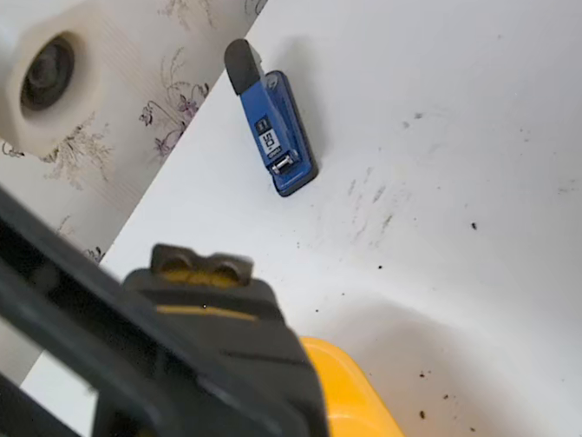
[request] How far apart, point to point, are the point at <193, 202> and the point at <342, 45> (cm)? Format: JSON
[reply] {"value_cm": 18.7}
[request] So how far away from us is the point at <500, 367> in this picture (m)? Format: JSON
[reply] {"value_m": 0.322}
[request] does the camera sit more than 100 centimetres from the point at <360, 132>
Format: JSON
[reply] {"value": false}
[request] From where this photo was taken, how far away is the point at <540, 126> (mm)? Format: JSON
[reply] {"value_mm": 394}
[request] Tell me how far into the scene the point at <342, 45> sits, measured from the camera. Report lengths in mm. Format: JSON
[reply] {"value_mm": 555}
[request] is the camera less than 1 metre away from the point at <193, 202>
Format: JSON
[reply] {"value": true}
